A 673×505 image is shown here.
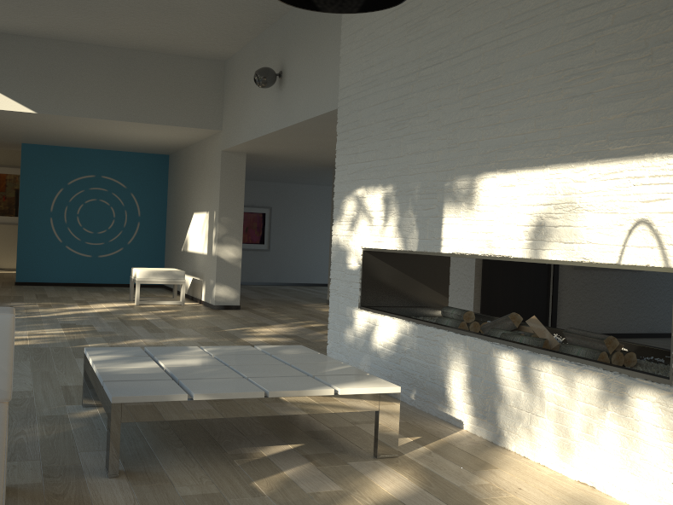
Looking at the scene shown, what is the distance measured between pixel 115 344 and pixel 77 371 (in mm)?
1242

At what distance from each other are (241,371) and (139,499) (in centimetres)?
94

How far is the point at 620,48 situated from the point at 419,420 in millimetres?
2089

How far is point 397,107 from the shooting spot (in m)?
4.66

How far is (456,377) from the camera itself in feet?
12.9

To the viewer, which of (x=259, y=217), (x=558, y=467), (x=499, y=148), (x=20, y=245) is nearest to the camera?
(x=558, y=467)

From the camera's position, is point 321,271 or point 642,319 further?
point 321,271

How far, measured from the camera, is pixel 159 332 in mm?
6953

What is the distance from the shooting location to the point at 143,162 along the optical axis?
12.2 metres

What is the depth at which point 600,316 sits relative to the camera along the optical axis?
26.7 ft

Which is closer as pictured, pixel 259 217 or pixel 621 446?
pixel 621 446

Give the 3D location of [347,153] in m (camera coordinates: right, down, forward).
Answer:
(0.08, -0.70, 5.30)

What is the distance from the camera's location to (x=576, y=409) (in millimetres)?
3115

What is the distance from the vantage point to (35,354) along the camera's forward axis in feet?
17.8

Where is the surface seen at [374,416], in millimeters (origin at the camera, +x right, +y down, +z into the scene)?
(197, 870, 4040)

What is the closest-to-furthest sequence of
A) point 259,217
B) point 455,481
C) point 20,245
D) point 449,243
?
point 455,481 → point 449,243 → point 20,245 → point 259,217

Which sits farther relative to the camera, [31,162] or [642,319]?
[31,162]

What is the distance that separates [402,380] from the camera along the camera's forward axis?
14.6 ft

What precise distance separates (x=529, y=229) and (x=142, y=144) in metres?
8.60

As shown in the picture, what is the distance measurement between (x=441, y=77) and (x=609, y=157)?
142 cm

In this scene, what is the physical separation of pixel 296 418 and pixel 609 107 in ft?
6.95

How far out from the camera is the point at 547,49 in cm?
335

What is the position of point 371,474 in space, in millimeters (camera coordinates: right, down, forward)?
(138, 885, 3039)
